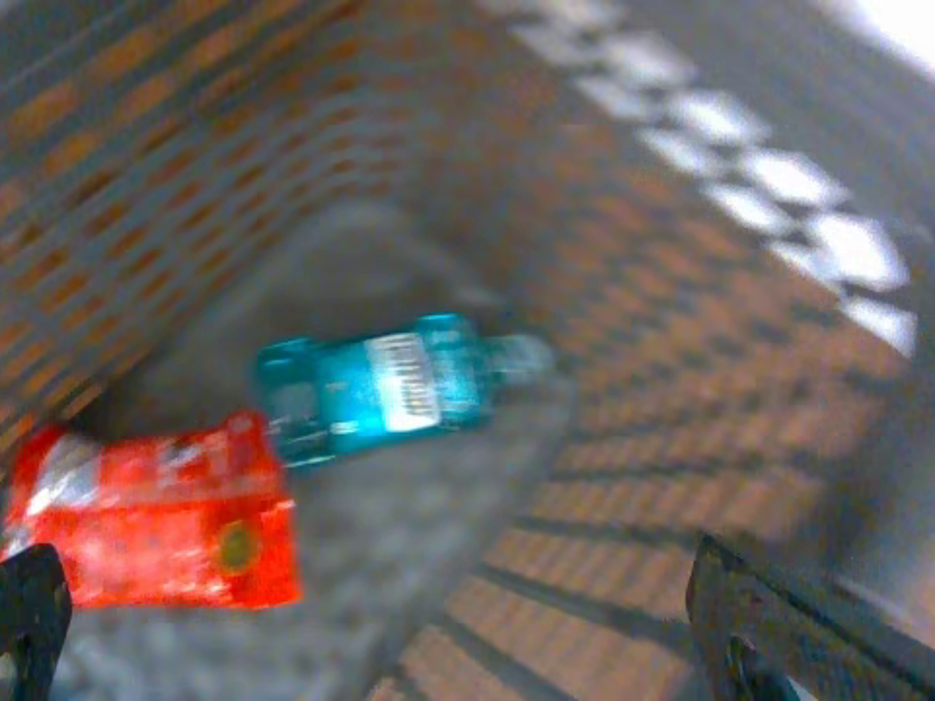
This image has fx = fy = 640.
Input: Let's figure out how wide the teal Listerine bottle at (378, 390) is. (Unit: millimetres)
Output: Somewhere near 63 mm.
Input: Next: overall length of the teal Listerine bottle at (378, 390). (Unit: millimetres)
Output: 188 mm end to end.
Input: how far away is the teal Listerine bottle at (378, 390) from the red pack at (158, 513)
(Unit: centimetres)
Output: Straight line: 13.9 cm.
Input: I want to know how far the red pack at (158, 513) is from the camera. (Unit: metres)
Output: 0.343 m.
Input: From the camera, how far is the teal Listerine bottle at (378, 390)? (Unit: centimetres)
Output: It's 37.2 cm away.
